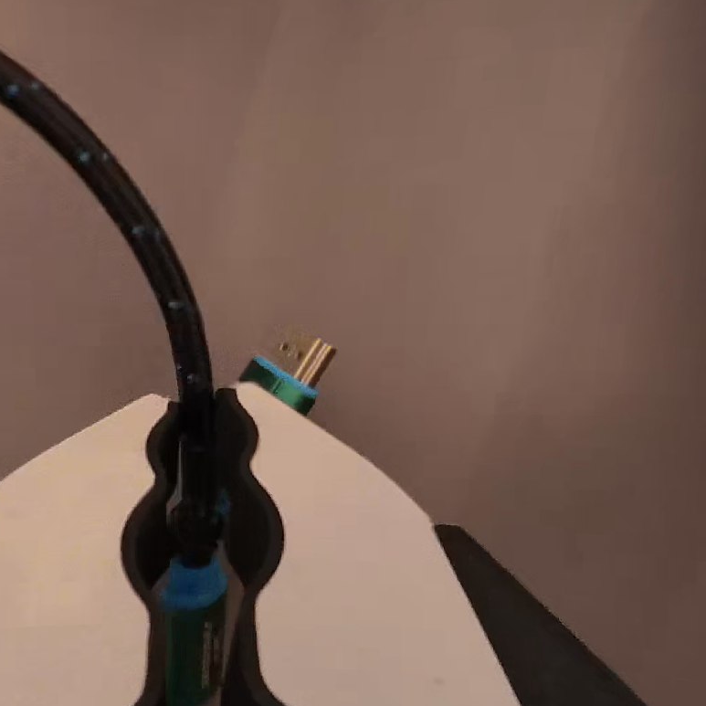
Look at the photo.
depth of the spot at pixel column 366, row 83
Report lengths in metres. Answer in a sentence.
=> From where the picture was taken, the spot at pixel column 366, row 83 is about 0.194 m away.
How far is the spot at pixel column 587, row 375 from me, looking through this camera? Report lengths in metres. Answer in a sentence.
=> The estimated depth of the spot at pixel column 587, row 375 from the camera is 0.224 m.
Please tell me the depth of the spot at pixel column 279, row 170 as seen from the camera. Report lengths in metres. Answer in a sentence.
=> Seen from the camera, the spot at pixel column 279, row 170 lies at a depth of 0.184 m.
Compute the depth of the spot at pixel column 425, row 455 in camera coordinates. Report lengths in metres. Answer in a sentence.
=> The spot at pixel column 425, row 455 lies at roughly 0.201 m from the camera.
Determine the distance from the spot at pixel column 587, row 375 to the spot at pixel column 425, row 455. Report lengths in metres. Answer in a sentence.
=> Taking depth into account, the spot at pixel column 587, row 375 and the spot at pixel column 425, row 455 are 0.054 m apart.
